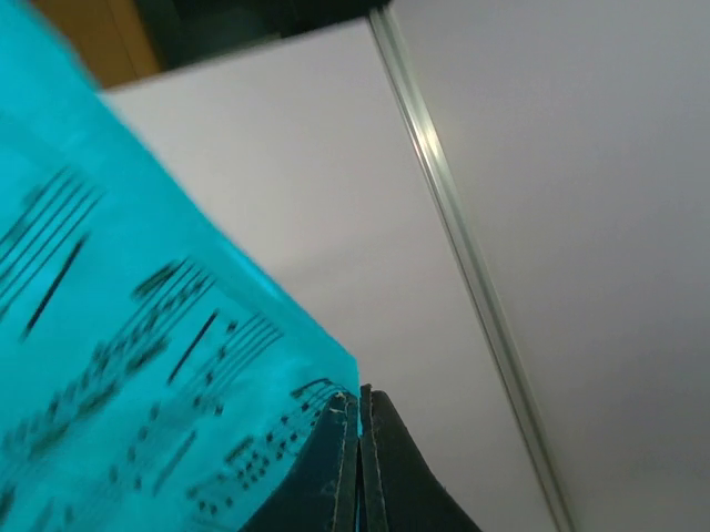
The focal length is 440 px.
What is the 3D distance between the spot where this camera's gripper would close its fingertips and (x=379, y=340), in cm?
53.4

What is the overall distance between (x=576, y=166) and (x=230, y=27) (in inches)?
68.71

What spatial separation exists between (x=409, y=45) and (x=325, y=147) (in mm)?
195

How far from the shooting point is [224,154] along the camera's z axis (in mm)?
588

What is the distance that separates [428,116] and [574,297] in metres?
0.334

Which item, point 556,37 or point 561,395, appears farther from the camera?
point 561,395

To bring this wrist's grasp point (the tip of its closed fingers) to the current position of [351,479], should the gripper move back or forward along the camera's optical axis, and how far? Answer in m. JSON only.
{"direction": "back", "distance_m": 0.036}

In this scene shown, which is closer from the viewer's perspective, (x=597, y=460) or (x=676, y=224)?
(x=676, y=224)

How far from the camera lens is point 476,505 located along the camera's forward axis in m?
0.644

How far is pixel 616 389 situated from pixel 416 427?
284 millimetres

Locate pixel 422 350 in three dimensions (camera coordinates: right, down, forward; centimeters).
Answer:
(9.5, 12.1, 63.4)

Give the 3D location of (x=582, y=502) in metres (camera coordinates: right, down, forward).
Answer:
(0.314, 0.326, 0.596)

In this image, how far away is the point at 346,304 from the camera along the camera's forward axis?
61.7cm

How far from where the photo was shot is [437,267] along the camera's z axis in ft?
2.097

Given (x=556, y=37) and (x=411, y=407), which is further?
(x=411, y=407)

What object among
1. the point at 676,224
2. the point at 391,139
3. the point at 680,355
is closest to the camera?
the point at 676,224

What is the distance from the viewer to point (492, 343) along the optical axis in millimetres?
646

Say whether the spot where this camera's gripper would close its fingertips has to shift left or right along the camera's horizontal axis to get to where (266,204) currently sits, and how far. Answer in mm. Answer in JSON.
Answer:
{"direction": "left", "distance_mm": 124}

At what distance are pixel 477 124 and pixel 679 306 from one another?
0.304 metres

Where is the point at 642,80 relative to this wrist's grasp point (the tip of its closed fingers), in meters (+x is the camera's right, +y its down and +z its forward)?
(0.203, -0.166, 0.209)

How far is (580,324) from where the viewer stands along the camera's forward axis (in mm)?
459

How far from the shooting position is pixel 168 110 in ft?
1.880

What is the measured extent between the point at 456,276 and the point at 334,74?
1.118 ft

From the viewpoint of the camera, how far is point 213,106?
23.01 inches

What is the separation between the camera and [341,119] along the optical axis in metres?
0.617

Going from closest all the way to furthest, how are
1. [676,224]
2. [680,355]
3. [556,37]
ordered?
[676,224]
[680,355]
[556,37]

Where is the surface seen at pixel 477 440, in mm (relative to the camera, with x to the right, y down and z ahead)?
(181, 259, 646)
